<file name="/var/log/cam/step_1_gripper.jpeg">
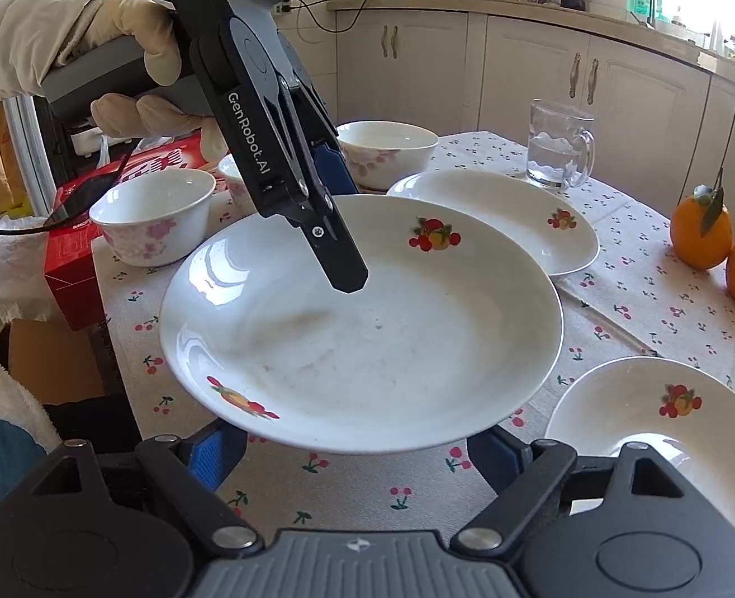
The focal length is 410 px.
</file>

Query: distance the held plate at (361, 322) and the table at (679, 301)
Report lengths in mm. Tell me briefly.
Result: Roughly 308 mm.
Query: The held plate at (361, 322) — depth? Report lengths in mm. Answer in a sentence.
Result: The camera is 184 mm from the held plate at (361, 322).
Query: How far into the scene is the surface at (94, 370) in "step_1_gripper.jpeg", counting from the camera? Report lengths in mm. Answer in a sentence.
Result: It's about 578 mm away.
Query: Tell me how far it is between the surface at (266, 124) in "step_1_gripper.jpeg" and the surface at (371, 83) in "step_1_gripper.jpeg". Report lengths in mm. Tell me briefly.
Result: Just about 1790 mm.
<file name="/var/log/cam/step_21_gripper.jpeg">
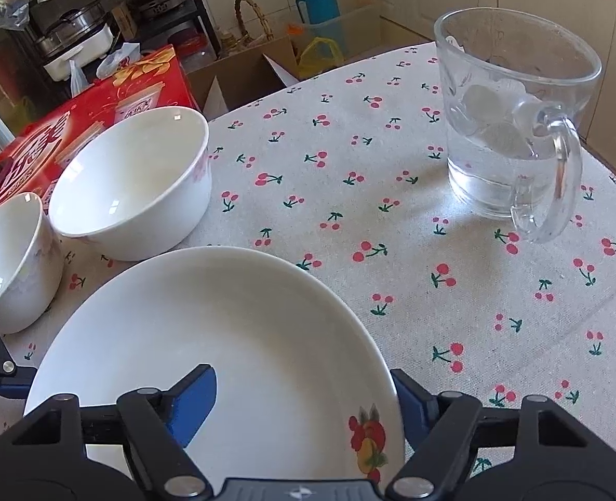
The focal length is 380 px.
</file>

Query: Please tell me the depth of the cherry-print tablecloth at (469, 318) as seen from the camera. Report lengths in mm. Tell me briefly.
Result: 170 mm.
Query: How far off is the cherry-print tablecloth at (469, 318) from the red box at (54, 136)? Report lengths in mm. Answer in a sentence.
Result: It comes to 574 mm.
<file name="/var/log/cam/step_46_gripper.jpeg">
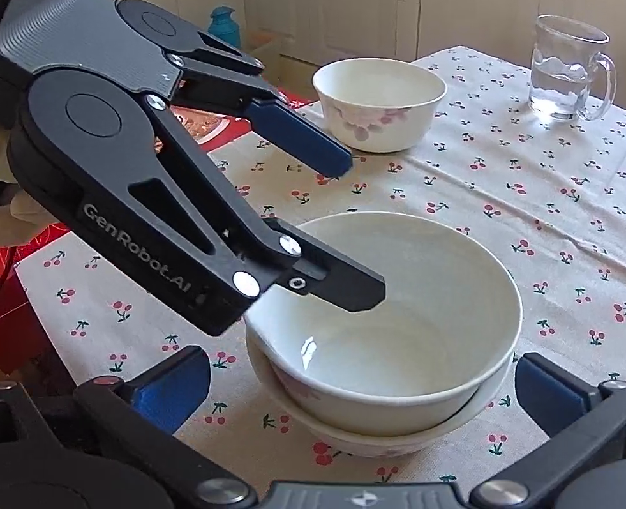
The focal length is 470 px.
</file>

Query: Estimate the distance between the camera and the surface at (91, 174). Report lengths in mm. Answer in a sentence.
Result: I'd say 100 mm.
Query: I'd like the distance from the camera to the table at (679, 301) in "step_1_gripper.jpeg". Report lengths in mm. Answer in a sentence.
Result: It's roughly 300 mm from the lens.
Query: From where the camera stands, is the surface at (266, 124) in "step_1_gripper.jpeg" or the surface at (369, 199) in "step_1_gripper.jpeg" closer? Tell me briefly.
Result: Going with the surface at (266, 124) in "step_1_gripper.jpeg".
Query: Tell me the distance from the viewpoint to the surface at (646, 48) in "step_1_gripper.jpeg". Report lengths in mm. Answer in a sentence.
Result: It's roughly 762 mm from the lens.
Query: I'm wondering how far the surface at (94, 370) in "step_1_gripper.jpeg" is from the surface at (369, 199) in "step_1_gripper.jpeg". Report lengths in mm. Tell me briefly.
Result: Roughly 602 mm in a straight line.
